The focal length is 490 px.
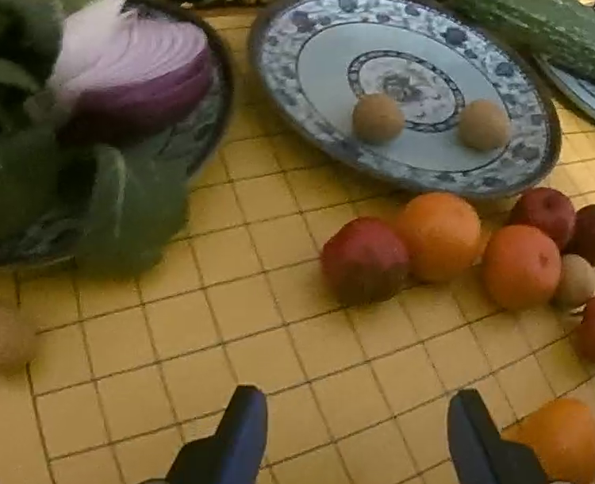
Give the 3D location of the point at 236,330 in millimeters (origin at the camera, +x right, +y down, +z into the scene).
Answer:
(-22, 31, 169)

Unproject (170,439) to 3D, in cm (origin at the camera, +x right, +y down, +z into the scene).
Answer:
(-4.2, 6.3, 14.5)

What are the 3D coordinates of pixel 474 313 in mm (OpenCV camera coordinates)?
(72, 29, 188)

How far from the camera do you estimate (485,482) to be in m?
0.079

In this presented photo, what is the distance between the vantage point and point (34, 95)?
129 mm

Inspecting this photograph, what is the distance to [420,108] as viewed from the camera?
0.244 metres

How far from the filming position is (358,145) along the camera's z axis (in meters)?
0.217

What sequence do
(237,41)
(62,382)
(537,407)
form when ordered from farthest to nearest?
(237,41) → (537,407) → (62,382)

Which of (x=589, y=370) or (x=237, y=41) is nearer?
(x=589, y=370)

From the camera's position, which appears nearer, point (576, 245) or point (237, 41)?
point (576, 245)

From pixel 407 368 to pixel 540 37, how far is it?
0.237 m

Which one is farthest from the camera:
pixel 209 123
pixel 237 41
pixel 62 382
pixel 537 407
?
pixel 237 41

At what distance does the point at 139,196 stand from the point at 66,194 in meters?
0.038

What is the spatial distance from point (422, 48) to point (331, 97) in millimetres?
88

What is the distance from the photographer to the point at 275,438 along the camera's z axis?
0.150 m

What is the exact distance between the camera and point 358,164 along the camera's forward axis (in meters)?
0.195

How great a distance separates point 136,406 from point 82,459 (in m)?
0.026

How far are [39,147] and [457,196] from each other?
16.0cm

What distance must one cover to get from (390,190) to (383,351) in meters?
0.077

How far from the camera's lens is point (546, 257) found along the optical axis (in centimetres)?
17.3

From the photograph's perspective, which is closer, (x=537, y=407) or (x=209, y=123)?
(x=537, y=407)

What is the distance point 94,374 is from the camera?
151 millimetres

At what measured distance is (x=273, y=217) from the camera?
0.646 ft
